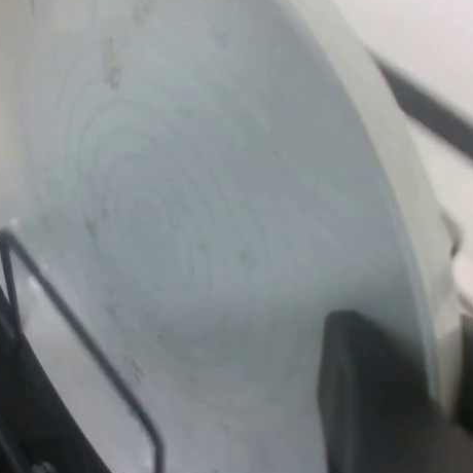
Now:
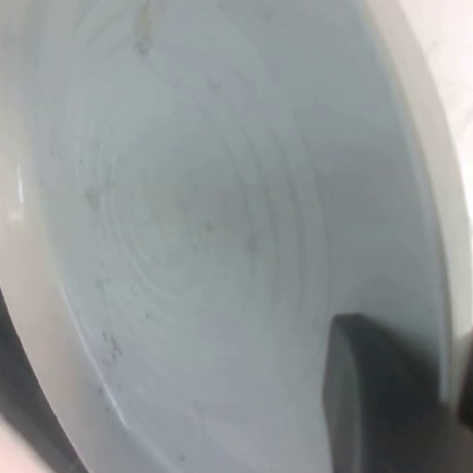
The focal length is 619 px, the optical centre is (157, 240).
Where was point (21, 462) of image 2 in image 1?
out of view
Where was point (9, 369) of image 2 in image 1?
out of view
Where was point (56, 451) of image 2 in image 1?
out of view
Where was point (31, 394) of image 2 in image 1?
out of view
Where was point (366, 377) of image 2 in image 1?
on the gripper
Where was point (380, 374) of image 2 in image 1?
on the gripper
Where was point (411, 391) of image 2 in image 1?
on the gripper
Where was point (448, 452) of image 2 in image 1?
on the gripper
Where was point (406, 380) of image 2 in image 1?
on the gripper
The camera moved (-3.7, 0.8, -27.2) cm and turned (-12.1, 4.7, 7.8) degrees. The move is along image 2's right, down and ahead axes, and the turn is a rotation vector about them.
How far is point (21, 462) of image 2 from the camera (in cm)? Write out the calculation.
Match in image 1: out of view, so can't triangulate
Depth ≈ 47.1 cm
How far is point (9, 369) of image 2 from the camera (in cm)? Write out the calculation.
Match in image 1: out of view, so can't triangulate
Depth ≈ 48.0 cm
